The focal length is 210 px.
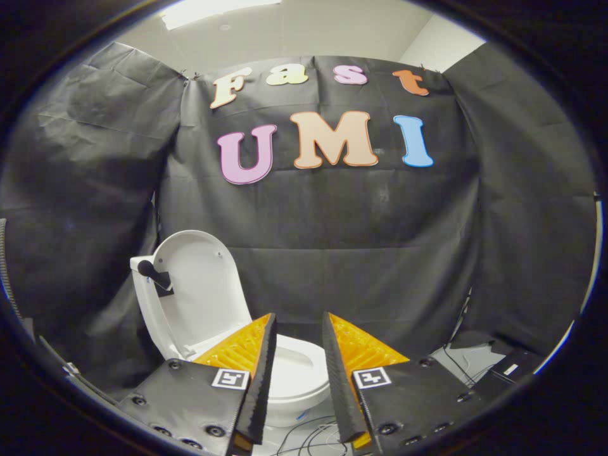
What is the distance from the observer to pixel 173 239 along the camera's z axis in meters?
0.475

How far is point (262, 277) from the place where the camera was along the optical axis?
85.0 cm

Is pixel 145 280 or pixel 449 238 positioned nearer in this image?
pixel 145 280

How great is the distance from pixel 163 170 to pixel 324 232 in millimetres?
898

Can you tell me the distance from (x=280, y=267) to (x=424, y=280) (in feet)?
2.029

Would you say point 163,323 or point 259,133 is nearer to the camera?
point 163,323

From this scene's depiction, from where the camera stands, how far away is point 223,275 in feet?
2.160

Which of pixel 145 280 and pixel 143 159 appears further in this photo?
pixel 143 159

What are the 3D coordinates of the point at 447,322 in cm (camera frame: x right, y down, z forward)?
(68.8, 50.7, 71.1)

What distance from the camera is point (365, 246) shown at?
0.806 metres

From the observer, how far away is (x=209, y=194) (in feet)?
2.937

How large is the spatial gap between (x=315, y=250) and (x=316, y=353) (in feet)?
1.534

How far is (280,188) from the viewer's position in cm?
84.1

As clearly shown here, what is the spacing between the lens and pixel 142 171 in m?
0.705

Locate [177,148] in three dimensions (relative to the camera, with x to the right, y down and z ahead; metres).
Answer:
(-0.666, -0.492, 0.876)

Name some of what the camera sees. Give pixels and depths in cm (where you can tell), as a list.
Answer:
- toilet [292, 373]
- small dark knob-like handle [154, 273]: 39.0 cm

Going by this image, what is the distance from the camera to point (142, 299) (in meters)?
0.408

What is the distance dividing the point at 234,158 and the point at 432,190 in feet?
2.903
